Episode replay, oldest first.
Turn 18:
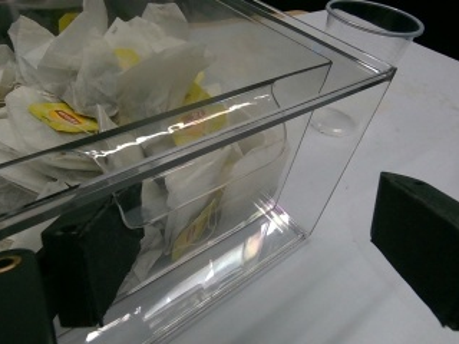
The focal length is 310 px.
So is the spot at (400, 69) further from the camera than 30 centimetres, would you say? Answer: Yes.
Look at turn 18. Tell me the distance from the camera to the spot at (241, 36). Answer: 17.0 centimetres.
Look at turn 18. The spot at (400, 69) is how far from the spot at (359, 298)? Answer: 34.3 centimetres.
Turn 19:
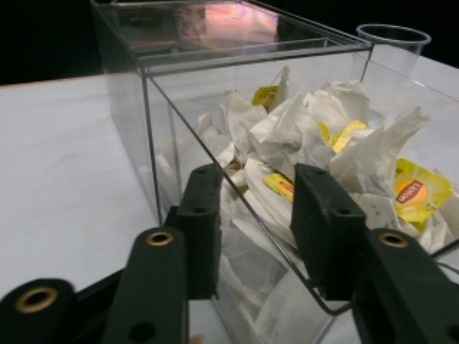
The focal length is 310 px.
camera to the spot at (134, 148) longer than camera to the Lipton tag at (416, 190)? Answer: Yes.
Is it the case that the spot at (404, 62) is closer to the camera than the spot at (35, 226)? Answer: No.
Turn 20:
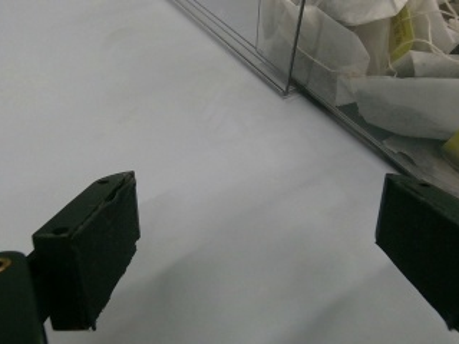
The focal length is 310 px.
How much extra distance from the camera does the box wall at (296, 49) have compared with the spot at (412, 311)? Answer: 3.8 centimetres.
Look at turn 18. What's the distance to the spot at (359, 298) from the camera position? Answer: 17.3 centimetres.
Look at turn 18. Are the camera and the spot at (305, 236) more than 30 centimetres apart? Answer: No.
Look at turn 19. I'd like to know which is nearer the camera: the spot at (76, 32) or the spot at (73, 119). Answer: The spot at (73, 119).
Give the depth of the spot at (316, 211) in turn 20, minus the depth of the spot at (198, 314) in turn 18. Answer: -2.5 centimetres.
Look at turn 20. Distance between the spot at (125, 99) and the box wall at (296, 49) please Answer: 9.4 centimetres.
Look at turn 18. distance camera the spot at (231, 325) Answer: 15.4 centimetres.
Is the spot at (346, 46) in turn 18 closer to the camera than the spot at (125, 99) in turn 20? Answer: Yes.
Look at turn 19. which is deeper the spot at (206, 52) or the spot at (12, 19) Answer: The spot at (12, 19).
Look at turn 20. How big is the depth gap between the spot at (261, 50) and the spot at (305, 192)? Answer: 4.9 centimetres.
